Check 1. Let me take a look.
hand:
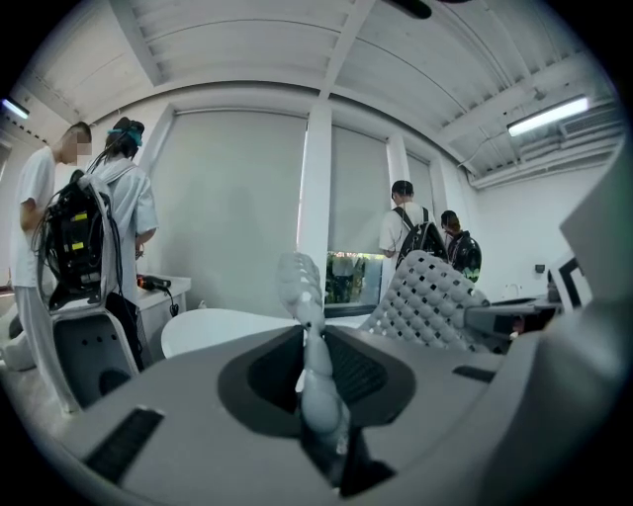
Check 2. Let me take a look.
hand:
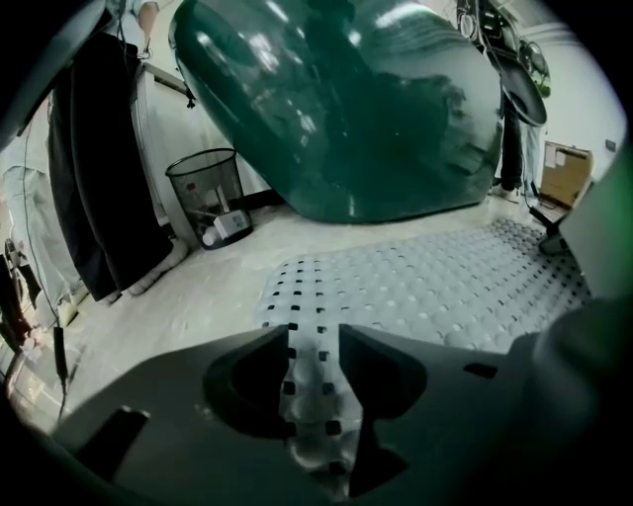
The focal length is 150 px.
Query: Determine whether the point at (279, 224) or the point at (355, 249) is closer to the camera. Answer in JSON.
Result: {"answer": "point at (355, 249)"}
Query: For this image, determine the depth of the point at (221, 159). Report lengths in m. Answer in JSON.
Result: {"answer_m": 0.36}
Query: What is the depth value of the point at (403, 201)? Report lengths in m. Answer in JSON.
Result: {"answer_m": 0.30}
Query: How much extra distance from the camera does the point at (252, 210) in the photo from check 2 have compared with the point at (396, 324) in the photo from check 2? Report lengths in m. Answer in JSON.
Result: {"answer_m": 0.76}
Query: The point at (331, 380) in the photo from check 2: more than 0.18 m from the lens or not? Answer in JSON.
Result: {"answer": false}
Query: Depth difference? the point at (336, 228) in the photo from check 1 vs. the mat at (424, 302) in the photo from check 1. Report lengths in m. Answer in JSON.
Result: {"answer_m": 1.12}
